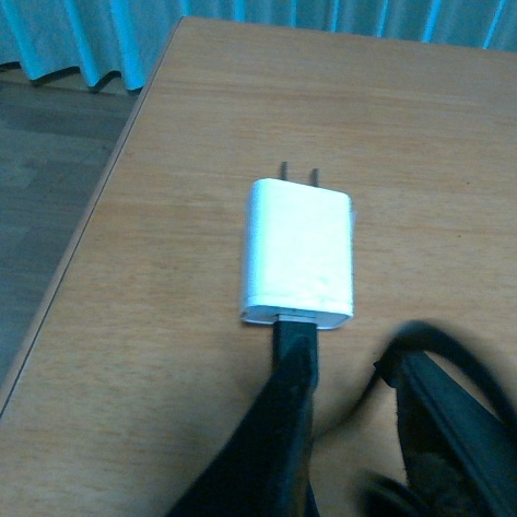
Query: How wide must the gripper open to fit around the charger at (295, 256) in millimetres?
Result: 41 millimetres
